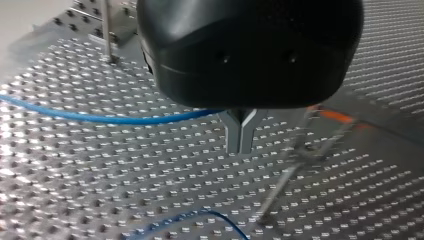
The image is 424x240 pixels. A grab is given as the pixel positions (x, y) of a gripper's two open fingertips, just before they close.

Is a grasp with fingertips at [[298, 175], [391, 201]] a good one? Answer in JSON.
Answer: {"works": false, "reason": "finger_hits_object"}

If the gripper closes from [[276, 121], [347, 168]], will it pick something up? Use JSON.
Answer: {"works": true}

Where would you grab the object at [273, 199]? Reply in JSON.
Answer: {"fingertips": [[284, 125], [339, 163]]}

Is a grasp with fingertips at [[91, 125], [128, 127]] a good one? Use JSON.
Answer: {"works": false, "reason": "too_narrow"}

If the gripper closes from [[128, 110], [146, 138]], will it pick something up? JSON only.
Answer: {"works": false, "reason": "finger_hits_object"}

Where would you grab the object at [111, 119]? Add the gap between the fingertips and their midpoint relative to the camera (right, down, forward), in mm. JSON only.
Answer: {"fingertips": [[128, 132], [146, 116]], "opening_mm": 33, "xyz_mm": [-93, -6, 363]}

